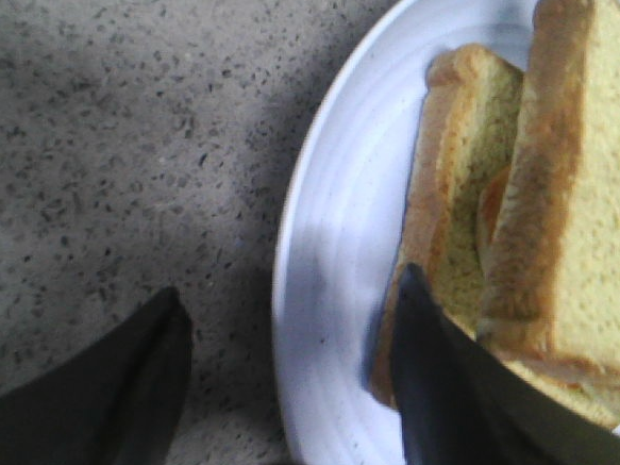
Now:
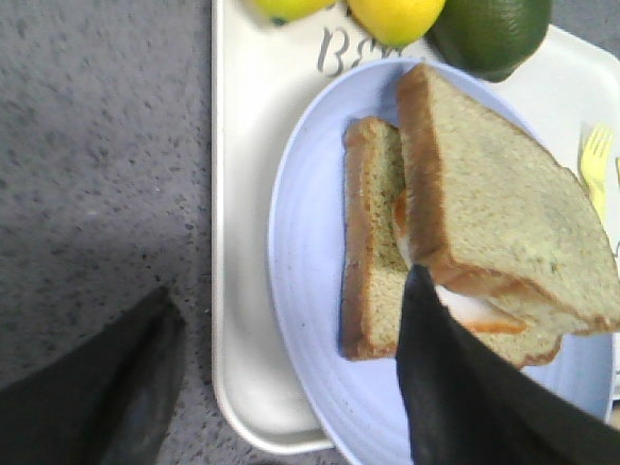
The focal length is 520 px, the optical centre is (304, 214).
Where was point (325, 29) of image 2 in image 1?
out of view
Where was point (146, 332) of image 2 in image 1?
on the gripper
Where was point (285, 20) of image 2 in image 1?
out of view
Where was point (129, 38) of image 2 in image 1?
out of view
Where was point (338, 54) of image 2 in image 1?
out of view
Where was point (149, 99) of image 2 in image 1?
out of view
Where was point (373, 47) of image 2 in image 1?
out of view
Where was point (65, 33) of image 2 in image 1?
out of view
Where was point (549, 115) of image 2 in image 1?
out of view
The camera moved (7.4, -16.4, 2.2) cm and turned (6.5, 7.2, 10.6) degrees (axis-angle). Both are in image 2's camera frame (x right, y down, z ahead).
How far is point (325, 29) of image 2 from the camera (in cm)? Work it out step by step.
Match in image 1: out of view, so can't triangulate
Depth ≈ 28.4 cm
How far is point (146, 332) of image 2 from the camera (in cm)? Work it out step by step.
Match in image 1: it moves with the camera, so can't triangulate
Depth ≈ 9.3 cm
